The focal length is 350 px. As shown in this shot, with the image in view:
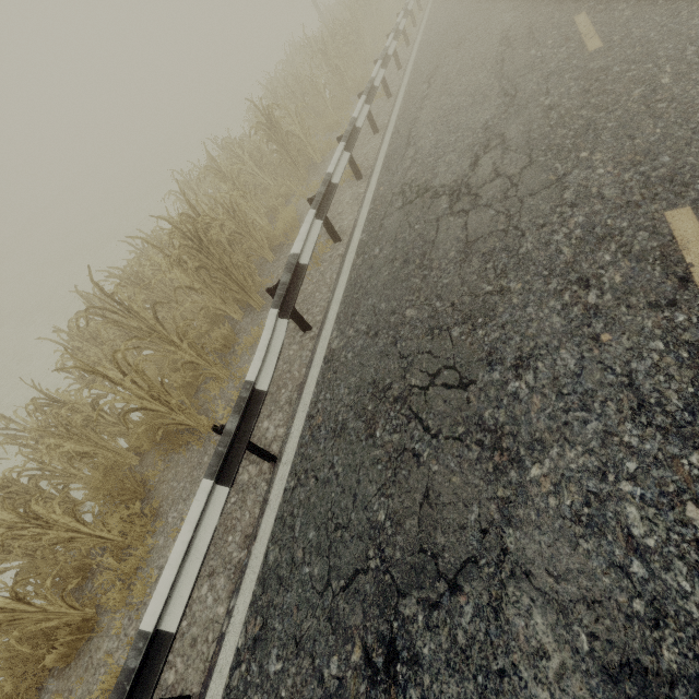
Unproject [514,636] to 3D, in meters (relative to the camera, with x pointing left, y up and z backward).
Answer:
(-0.95, -1.65, -2.01)

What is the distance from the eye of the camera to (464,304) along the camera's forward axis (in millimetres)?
3660

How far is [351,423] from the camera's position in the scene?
3.53m

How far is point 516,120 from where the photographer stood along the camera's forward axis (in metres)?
5.23

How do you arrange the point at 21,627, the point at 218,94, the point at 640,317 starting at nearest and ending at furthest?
the point at 640,317 → the point at 21,627 → the point at 218,94

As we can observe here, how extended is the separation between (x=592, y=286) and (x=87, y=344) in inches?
313

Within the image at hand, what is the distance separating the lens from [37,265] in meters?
30.5

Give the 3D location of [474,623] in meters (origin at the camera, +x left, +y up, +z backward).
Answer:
(-0.77, -1.67, -2.14)

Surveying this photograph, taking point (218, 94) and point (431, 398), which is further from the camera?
point (218, 94)

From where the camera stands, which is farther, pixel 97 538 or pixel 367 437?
pixel 97 538

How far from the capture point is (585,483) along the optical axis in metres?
2.26

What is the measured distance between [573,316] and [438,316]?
4.05 feet

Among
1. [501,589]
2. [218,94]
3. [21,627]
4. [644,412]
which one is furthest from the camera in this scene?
[218,94]

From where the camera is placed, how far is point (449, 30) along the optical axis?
32.0 ft

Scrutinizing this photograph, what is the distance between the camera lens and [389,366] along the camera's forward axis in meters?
3.70

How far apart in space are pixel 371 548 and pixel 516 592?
1.03 meters

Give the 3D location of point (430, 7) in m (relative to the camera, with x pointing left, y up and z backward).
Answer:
(-2.97, 12.49, -12.75)

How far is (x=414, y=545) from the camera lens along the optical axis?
257 cm

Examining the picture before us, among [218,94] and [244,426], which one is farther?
[218,94]

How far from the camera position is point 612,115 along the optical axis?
167 inches

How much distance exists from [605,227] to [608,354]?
146cm

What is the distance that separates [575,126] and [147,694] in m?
7.00
